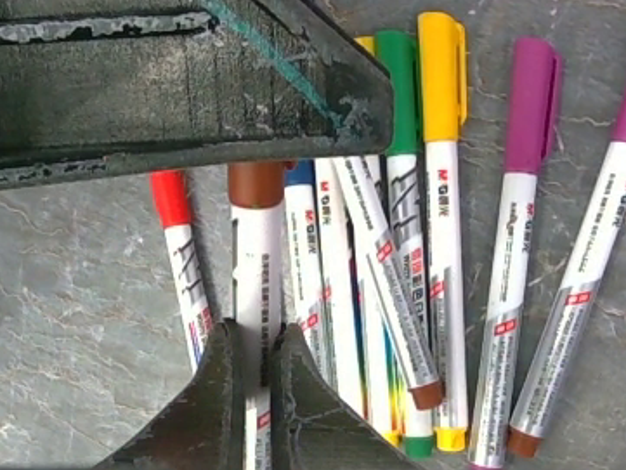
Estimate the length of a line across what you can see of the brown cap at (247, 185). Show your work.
Real size ≈ 1.1 cm
Edges: (228, 185), (283, 185)
Size in pixels = 283 - 228 = 55 px
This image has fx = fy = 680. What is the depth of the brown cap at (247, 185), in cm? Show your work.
Depth = focal length × real size / size in pixels = 680 × 1.1 / 55 = 13.6 cm
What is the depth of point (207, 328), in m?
0.248
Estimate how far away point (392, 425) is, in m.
0.221
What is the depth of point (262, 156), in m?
0.117
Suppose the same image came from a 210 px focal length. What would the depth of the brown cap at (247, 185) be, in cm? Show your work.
Depth = focal length × real size / size in pixels = 210 × 1.1 / 55 = 4.2 cm
